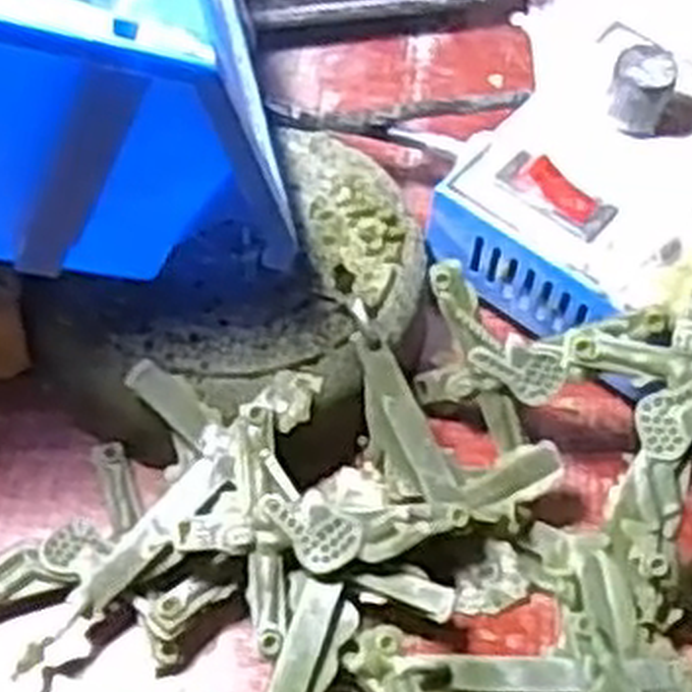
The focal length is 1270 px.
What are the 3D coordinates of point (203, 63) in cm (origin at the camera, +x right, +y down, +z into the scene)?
(-2.8, -5.6, 25.3)

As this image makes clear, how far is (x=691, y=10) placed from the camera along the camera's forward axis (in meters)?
0.435

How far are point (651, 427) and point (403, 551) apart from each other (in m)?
0.066

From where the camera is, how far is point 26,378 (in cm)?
35.2

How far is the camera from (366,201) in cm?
34.6

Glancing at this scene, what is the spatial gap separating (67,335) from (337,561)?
0.090 metres

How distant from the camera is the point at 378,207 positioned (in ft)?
1.133

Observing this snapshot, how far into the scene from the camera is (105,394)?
0.319 m

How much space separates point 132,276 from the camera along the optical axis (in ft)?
1.022

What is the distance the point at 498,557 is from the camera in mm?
319

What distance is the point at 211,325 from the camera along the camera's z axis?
12.56 inches

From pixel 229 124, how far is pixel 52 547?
0.377 feet

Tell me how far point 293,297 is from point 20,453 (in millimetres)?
83

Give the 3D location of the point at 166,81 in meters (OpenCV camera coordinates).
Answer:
(-0.036, -0.053, 0.254)

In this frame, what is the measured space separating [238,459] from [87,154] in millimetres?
84

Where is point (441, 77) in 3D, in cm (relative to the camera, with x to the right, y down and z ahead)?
(3.2, -8.9, 42.1)

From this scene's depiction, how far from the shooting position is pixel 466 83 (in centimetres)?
42.0
